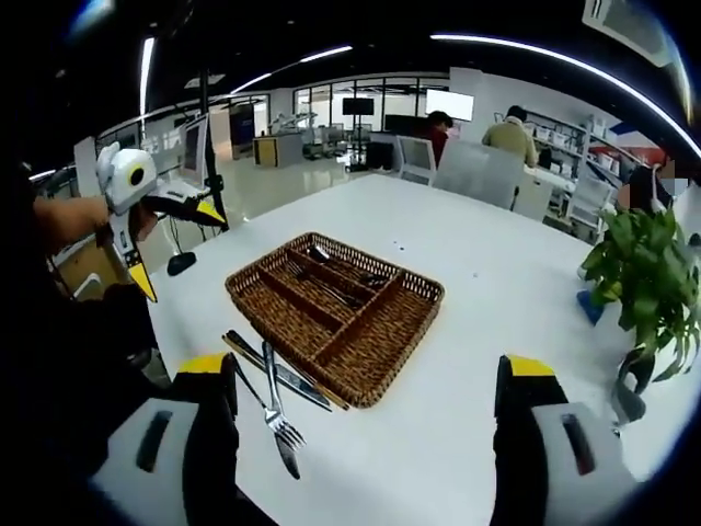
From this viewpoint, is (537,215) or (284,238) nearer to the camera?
(284,238)

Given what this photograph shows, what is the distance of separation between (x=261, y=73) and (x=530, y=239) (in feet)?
23.61

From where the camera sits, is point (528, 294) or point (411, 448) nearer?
point (411, 448)

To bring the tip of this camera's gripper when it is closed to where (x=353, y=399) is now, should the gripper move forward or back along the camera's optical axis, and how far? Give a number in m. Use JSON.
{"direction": "forward", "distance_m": 0.132}

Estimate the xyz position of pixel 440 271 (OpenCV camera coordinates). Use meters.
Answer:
(0.183, 0.039, 0.531)

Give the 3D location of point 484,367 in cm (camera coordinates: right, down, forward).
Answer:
(20.0, 18.8, 31.4)

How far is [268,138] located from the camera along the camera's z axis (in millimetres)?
4564

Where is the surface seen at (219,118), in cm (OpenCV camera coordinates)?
(-437.4, -411.4, 508.4)

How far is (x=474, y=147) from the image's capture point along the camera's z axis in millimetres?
1033

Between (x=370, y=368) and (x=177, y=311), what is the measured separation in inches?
17.08

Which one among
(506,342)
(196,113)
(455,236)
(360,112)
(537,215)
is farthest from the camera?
(196,113)

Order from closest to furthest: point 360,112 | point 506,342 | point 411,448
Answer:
point 411,448 → point 506,342 → point 360,112

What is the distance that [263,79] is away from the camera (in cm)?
502.4

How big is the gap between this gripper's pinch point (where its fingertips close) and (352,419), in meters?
0.21

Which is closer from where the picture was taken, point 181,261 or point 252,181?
point 181,261

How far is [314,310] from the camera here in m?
0.38

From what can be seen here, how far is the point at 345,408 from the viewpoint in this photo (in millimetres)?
268

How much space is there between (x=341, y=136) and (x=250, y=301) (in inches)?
245.41

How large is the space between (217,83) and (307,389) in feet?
26.72

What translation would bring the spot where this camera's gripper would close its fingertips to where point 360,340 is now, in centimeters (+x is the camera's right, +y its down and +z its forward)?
(-1.7, 8.5, 23.5)

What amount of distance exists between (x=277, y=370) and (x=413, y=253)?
428mm

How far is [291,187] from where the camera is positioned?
12.243 feet

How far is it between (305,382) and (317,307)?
0.427 ft

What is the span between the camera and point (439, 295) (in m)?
0.41

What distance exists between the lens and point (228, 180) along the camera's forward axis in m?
4.44

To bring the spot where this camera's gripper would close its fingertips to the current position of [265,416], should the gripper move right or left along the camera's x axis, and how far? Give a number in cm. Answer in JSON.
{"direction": "left", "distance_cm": 15.0}

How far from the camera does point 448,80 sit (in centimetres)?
444.9
